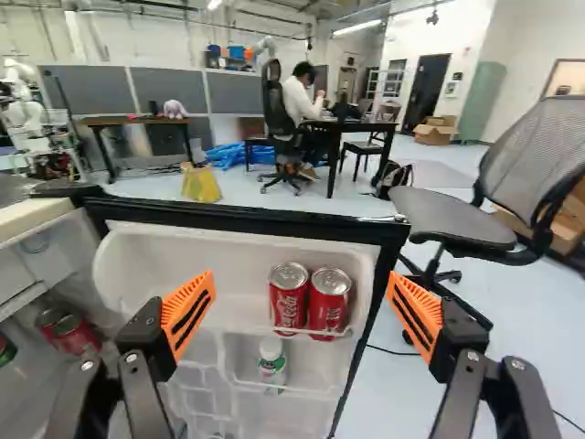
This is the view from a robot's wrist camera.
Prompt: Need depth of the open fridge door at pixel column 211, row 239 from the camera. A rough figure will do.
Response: 31 cm

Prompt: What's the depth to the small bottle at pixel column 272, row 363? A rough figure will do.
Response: 38 cm

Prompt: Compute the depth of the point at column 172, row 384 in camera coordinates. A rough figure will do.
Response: 46 cm

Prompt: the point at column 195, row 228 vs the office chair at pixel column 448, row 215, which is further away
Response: The office chair at pixel column 448, row 215

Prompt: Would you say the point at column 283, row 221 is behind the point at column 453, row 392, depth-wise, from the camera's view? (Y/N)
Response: Y

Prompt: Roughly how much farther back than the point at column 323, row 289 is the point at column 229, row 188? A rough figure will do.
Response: 221 cm

